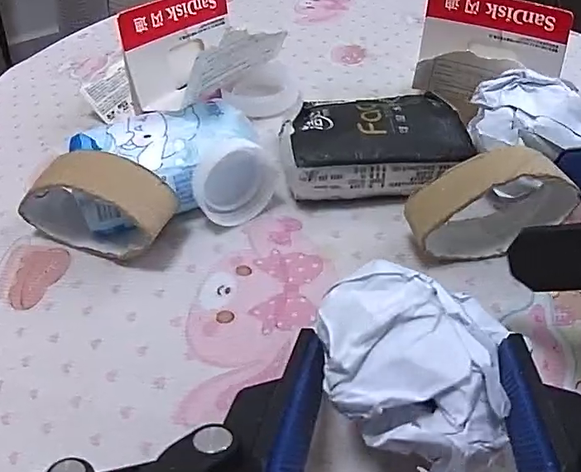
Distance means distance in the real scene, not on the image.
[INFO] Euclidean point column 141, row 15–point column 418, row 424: 20.6cm
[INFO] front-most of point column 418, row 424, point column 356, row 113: point column 418, row 424
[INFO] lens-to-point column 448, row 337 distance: 11.1cm
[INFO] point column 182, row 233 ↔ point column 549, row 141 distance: 14.2cm
